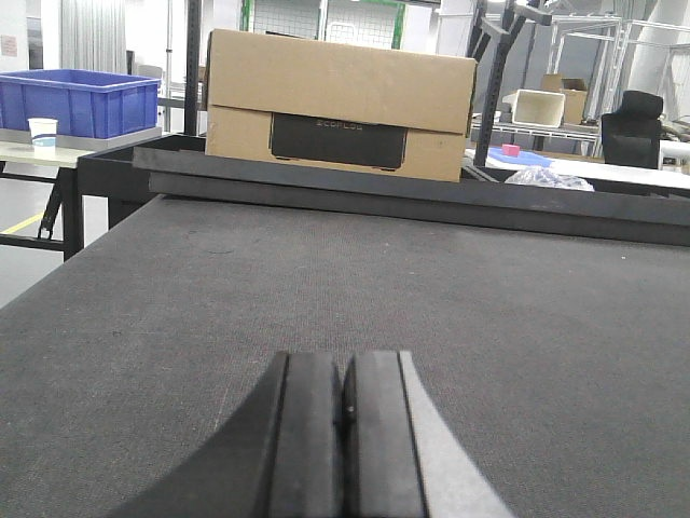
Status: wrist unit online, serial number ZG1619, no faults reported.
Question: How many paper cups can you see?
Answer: Just one.

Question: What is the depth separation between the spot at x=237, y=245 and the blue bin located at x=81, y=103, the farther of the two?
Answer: Around 703 mm.

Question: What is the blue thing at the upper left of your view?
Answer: It's a blue plastic bin.

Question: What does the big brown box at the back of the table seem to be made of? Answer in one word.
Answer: Cardboard

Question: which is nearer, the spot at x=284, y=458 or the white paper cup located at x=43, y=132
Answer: The spot at x=284, y=458.

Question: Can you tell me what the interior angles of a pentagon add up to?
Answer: The interior angles of a pentagon add up to 540 degrees.

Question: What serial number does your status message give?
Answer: It's ZG1619.

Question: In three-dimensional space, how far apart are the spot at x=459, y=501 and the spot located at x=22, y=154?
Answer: Around 1502 mm.

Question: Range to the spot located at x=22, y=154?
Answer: Around 1331 mm.

